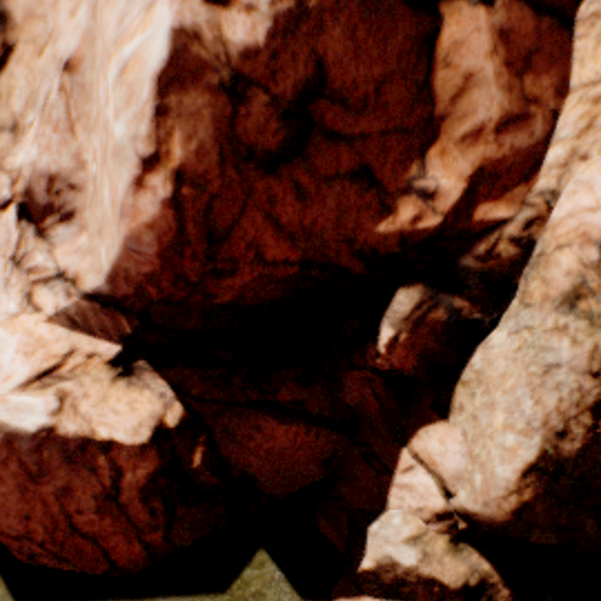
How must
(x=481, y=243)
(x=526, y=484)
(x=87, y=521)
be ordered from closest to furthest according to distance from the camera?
(x=526, y=484), (x=481, y=243), (x=87, y=521)

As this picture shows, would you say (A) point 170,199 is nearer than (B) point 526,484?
No

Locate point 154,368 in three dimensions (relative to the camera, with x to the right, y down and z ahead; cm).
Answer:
(-241, 121, 1205)

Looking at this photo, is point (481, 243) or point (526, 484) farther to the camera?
point (481, 243)

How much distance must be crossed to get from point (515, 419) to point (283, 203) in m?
4.34

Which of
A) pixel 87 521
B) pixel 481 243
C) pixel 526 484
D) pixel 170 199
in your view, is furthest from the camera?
pixel 87 521

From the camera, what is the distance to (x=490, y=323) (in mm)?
10477

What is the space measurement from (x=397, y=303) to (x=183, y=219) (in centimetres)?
327

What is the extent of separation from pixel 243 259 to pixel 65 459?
447 cm

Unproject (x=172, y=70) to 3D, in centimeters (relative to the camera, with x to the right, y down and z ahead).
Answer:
(-155, -277, 950)

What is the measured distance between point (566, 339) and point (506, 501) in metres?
2.29

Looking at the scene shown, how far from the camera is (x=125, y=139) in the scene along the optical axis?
9976 millimetres

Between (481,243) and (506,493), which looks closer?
(506,493)

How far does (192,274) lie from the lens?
10147 millimetres

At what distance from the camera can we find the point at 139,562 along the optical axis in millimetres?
11835

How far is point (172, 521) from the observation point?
37.9 ft

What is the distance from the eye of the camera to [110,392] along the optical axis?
11679 millimetres

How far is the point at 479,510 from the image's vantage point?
911cm

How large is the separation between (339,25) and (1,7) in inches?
370

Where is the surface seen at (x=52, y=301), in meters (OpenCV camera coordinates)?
(-4.34, 0.12, 13.00)

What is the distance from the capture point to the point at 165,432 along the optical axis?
11.3 meters

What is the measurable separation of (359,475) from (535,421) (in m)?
3.22

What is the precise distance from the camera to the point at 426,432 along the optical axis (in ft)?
34.2
